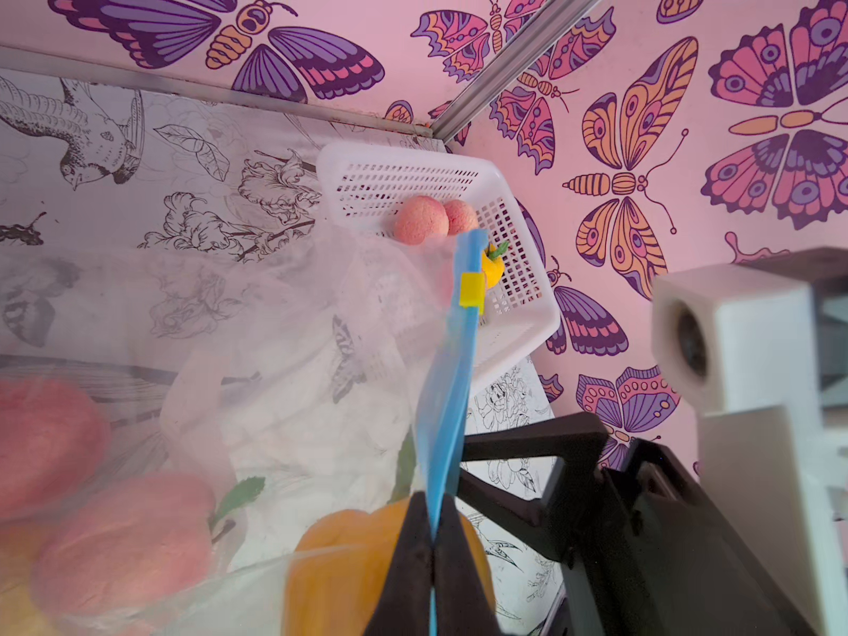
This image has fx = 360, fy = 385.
1. From the camera's view, which side of the gripper is the peach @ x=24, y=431 not on, right or left?
right
2. Would rotating the camera to the left push the peach further from the centre of view?
no
